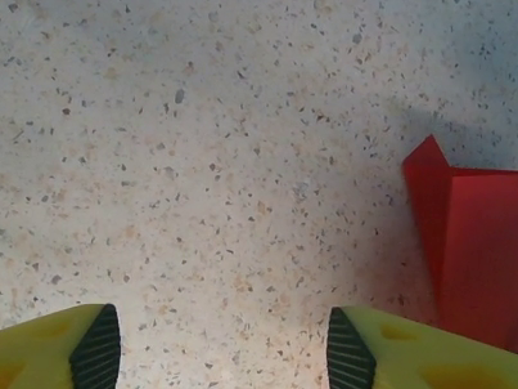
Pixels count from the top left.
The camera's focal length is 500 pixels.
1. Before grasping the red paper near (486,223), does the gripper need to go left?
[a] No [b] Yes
a
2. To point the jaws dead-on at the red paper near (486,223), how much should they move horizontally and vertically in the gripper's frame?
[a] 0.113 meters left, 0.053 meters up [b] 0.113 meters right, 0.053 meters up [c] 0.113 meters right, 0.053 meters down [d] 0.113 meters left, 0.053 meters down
c
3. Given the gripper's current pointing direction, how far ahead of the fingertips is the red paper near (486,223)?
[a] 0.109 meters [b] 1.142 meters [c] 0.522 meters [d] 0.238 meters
a
